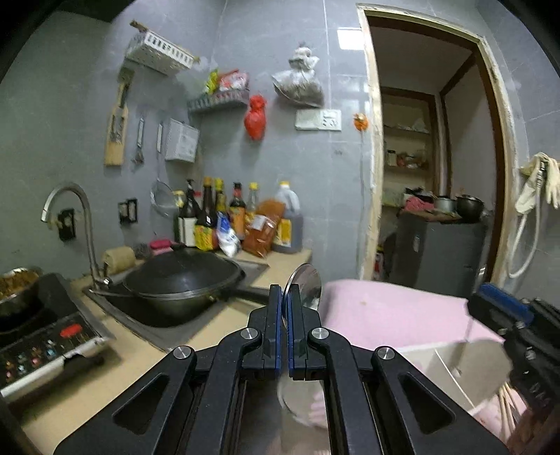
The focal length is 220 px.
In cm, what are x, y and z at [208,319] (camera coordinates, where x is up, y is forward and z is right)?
(-14.8, 34.9, -13.0)

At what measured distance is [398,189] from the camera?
1.82m

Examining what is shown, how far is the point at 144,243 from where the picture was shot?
0.65 meters

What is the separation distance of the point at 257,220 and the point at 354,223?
35.4 cm

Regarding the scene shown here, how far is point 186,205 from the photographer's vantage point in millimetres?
731

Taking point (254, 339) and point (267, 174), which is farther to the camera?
point (267, 174)

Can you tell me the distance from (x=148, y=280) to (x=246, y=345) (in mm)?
430

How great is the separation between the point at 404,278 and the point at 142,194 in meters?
1.51

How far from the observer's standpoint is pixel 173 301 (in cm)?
36.4

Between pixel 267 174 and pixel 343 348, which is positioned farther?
pixel 267 174

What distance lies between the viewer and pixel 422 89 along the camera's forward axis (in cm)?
140.4

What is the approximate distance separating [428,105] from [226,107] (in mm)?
1979

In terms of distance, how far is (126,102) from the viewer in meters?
0.46

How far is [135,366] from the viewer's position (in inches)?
8.01

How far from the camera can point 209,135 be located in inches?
33.92

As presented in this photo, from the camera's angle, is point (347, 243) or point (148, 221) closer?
point (148, 221)

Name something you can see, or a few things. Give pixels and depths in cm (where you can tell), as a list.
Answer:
- red bag [254, 117]: 72.3 cm
- shiny round spoon [303, 285]
- doorway [431, 140]: 156.1 cm
- tap [89, 228]
- black wok [182, 280]: 40.8 cm
- white container [452, 371]

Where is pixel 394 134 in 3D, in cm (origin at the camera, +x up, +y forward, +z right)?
(100.3, 173.7, 112.2)
